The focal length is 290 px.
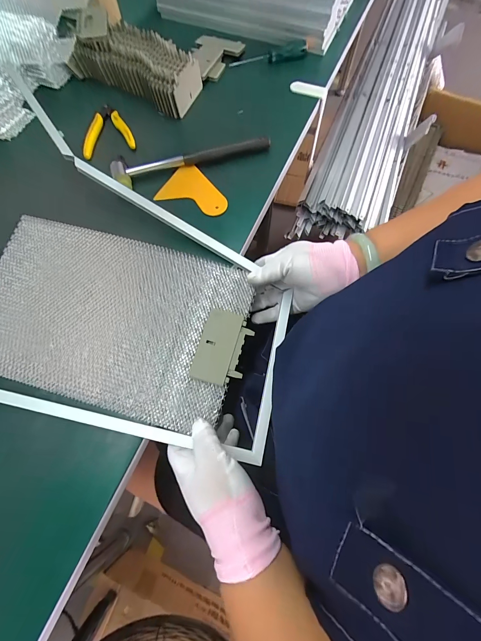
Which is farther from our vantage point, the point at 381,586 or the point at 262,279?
the point at 262,279

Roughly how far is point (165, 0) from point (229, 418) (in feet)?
2.430

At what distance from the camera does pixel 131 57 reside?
44.9 cm

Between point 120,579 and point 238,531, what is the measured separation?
0.759 metres

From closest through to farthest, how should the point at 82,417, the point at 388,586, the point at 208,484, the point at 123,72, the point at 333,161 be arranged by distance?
the point at 388,586, the point at 208,484, the point at 82,417, the point at 123,72, the point at 333,161

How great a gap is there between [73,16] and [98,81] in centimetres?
9.1

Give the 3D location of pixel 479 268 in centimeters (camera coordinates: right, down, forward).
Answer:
(13.0, -2.8, 15.8)

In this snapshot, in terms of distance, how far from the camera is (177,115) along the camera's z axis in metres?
0.467

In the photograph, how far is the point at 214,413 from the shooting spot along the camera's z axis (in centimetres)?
31.4

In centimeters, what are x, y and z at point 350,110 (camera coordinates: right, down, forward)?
(24.4, -46.7, 64.5)

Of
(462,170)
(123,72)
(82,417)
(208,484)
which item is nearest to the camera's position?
(208,484)

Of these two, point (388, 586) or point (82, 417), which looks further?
point (82, 417)

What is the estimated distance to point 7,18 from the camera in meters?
0.478

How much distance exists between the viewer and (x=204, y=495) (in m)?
0.253

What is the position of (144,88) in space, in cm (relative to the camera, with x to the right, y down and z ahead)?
(-15.1, -36.5, 45.8)

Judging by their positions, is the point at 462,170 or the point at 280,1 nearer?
the point at 280,1

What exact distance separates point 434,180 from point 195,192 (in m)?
0.724

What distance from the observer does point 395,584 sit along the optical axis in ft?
0.399

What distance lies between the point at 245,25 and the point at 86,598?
1.259 meters

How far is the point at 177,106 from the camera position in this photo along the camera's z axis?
453 millimetres

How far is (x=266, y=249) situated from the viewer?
1.157 meters

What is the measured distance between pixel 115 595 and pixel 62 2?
4.021 feet

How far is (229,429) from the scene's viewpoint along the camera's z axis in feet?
1.099
